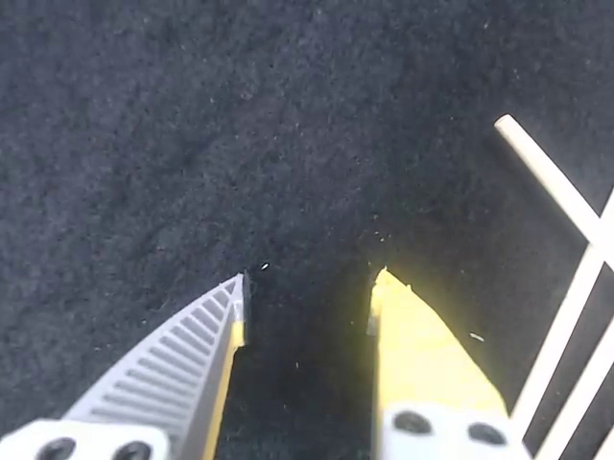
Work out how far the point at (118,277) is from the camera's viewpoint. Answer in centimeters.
It's 11.6 cm away.
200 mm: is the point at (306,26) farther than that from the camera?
No
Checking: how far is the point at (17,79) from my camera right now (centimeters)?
Close to 10.7 cm.
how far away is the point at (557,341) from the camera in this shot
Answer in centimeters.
Approximately 13.8 cm.
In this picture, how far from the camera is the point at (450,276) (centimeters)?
Roughly 13.1 cm from the viewpoint.
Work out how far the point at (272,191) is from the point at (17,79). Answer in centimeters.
That's roughly 6.8 cm.
